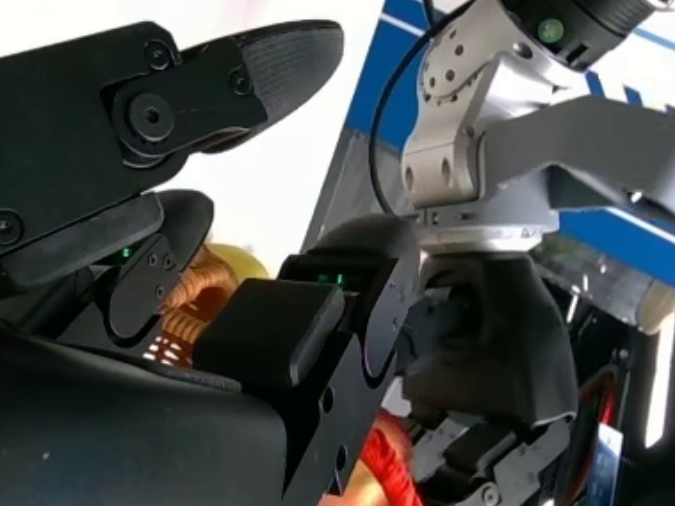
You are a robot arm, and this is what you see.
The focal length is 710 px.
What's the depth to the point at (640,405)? 177.0 inches.
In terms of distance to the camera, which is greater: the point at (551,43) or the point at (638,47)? The point at (638,47).
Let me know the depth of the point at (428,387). 13.7 inches.
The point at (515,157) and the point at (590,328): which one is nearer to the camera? The point at (515,157).
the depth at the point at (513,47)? 13.2 inches.
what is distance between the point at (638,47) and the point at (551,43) 32.2 inches.
